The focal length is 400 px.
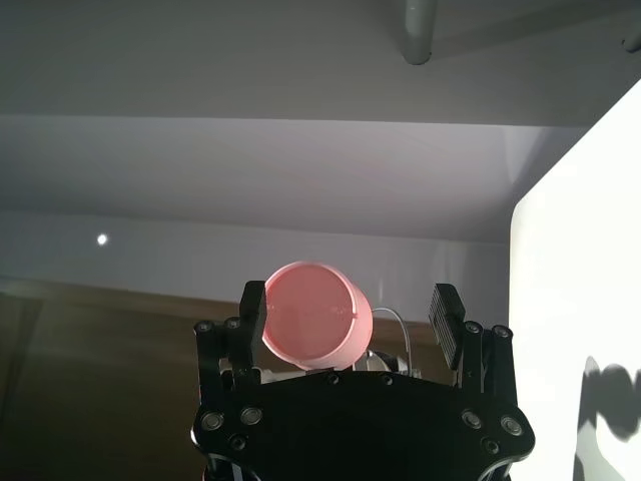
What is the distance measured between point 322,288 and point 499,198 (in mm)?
749

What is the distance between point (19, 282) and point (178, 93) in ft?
3.398

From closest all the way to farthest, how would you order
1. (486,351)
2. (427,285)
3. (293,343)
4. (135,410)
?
(486,351), (293,343), (427,285), (135,410)

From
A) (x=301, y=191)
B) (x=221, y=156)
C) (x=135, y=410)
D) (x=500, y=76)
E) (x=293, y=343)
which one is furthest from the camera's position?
(x=135, y=410)

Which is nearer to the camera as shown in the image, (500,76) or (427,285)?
(500,76)

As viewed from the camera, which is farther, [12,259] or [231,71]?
[12,259]

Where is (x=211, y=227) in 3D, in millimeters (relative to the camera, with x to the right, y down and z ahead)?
(-338, -52, 1204)

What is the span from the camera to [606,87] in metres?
0.625

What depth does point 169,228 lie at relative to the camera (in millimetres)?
1229

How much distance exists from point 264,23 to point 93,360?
109.9 cm

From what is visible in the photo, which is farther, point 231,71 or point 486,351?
point 231,71

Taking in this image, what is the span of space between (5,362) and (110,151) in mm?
926

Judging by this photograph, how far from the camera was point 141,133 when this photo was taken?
78.2cm

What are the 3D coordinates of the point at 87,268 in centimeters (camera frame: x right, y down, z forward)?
(-76.1, 7.5, 126.8)

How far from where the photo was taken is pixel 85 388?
1216mm

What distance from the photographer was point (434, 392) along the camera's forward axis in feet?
0.368

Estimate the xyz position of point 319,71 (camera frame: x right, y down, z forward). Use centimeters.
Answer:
(-0.5, -31.3, 71.1)

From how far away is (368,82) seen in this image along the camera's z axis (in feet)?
2.258

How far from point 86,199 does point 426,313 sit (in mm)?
1023

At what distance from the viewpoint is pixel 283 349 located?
0.196 m

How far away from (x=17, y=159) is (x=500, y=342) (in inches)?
46.64

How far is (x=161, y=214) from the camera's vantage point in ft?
3.891

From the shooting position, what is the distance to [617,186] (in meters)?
0.436
